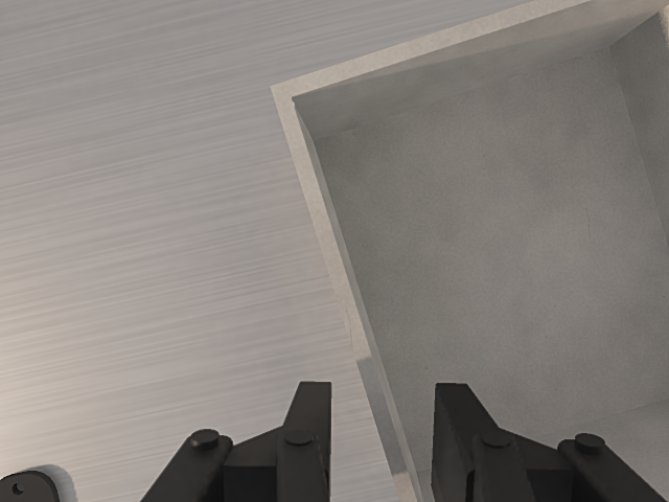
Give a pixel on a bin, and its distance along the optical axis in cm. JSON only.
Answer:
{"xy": [501, 225], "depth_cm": 20.0}

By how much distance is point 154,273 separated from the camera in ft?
0.68

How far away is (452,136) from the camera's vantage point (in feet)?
0.65

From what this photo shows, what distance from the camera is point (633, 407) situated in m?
0.20

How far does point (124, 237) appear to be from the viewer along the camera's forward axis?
20.7cm

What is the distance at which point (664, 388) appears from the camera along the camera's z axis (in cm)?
20.0

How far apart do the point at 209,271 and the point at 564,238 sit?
11.2cm

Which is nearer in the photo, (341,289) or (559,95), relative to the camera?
(341,289)

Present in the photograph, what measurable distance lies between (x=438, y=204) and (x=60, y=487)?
154 mm

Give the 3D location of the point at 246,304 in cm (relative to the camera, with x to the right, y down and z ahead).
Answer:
(-2.8, 1.7, 20.6)

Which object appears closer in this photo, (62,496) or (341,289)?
(341,289)

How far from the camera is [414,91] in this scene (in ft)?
0.56

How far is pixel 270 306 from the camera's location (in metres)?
0.21

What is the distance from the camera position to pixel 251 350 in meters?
0.21

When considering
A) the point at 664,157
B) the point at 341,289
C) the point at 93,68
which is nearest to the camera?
the point at 341,289

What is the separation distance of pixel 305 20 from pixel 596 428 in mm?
154

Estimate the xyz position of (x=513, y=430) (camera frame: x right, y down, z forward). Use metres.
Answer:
(0.056, 0.056, 0.202)

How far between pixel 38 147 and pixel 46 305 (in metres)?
0.05
